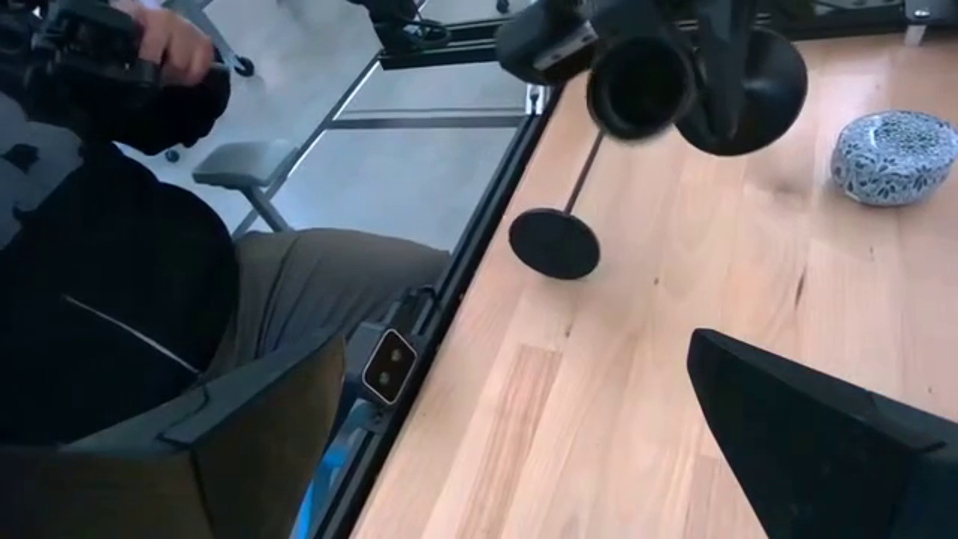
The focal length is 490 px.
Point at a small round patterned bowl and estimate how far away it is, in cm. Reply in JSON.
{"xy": [895, 147], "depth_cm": 30.3}
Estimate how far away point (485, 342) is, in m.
0.363
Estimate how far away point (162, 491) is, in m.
0.054
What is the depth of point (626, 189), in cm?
41.0
